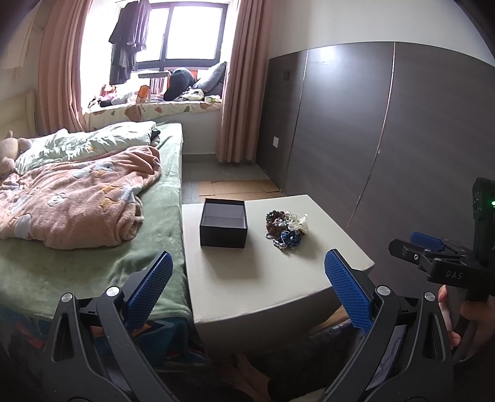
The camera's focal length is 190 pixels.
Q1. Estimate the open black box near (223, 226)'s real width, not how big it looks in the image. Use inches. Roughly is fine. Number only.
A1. 4

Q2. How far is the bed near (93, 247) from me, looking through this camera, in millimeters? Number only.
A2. 338

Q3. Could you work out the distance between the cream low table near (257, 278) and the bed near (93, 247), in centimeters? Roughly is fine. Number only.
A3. 40

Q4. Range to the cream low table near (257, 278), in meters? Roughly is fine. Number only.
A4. 0.36

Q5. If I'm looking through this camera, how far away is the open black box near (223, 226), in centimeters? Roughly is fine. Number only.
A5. 42

